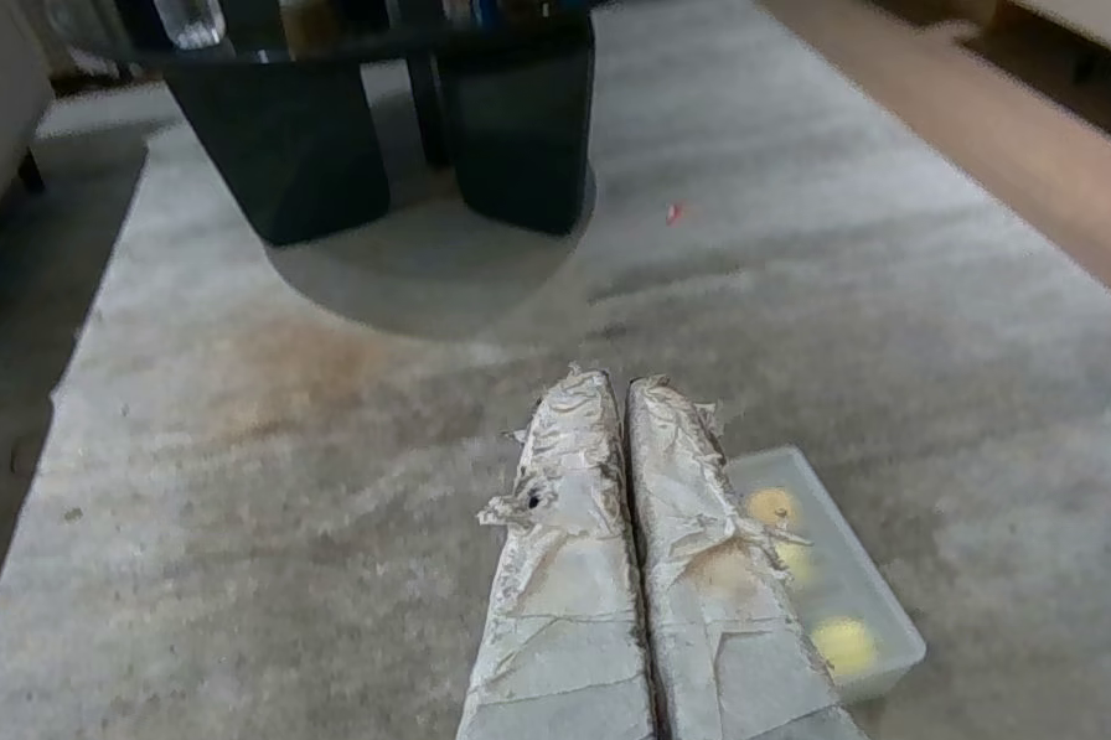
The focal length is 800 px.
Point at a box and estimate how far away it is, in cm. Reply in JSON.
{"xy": [889, 668], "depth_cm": 69.3}
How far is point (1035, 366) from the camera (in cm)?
105.1
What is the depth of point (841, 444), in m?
0.980
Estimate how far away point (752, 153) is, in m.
1.527
